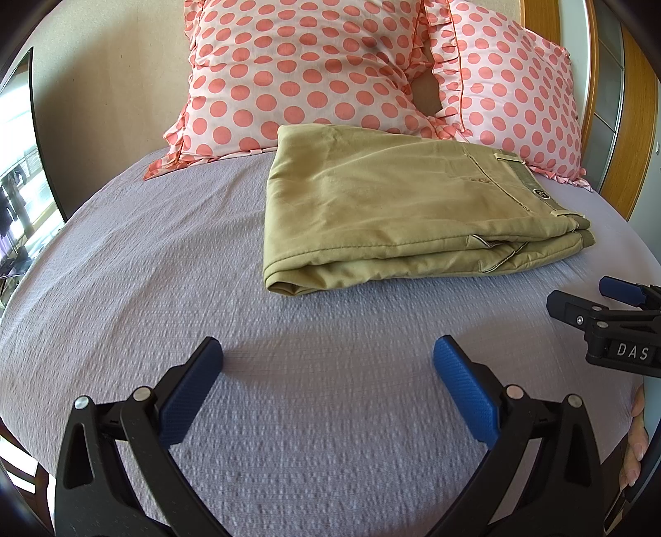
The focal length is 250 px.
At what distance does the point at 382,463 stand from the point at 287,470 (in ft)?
0.122

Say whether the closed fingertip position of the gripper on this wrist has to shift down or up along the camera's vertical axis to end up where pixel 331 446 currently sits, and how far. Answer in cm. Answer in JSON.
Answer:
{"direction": "down", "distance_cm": 3.5}

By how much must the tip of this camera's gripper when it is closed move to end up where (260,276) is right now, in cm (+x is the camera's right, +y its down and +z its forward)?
(-4.3, -3.0, 2.0)

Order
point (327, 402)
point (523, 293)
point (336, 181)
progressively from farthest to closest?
point (336, 181) > point (523, 293) > point (327, 402)

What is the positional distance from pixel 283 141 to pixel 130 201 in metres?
0.213

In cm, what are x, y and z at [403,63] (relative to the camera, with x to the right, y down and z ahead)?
(13.4, -37.9, 33.9)

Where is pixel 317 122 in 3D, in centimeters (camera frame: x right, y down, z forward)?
(-1.8, -20.6, 31.1)

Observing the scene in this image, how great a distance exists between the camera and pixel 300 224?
147 millimetres

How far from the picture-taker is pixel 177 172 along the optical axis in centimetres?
29.0

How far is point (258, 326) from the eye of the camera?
12.5cm

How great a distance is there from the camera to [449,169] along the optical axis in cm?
23.6

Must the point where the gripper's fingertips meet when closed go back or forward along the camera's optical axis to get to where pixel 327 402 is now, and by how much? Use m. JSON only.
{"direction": "back", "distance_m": 0.034}

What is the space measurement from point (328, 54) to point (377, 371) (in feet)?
1.380

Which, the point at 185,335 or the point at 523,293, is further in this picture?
the point at 523,293

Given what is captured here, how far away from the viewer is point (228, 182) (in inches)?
9.85

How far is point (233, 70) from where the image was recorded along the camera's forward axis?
0.269m

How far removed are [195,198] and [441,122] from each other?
1.419 feet

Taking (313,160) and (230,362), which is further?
(313,160)

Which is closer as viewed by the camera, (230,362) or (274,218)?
(230,362)

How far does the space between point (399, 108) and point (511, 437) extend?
1.355 feet

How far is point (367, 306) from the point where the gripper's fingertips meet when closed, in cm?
2.5

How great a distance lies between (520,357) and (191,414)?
0.158 metres

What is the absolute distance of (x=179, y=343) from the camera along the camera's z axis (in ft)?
0.373

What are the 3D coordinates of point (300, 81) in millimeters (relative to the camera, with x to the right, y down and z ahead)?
(-43, -269, 289)

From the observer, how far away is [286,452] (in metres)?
0.080

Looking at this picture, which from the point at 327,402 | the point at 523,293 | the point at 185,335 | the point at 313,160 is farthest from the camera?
the point at 313,160

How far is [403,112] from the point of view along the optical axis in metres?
0.327
